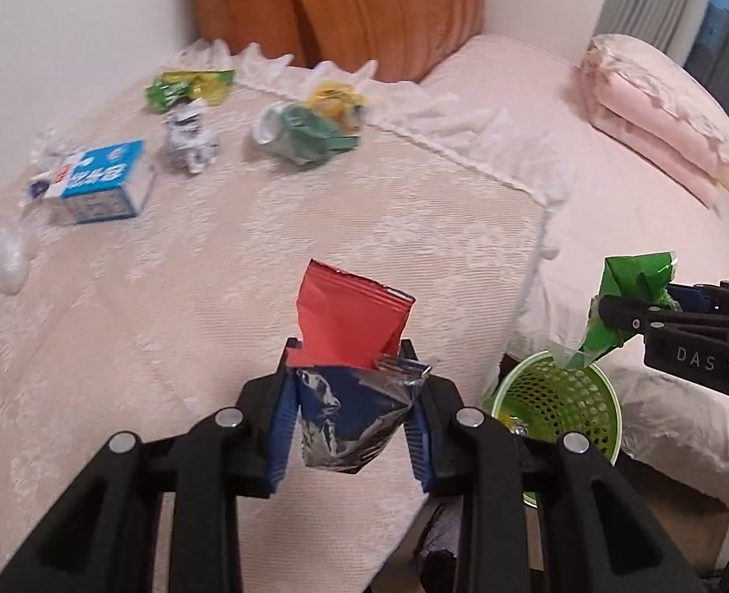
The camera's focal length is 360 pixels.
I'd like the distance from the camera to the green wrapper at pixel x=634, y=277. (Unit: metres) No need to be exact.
That's 0.18 metres.
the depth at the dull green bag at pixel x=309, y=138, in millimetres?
Roughly 264 millimetres from the viewpoint.
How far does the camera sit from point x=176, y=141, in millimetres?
I'd estimate 265 millimetres.
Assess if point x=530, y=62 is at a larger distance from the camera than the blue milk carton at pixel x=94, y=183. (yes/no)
Yes.
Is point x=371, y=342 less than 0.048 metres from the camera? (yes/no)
No.
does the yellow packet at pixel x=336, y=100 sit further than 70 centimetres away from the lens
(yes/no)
No.
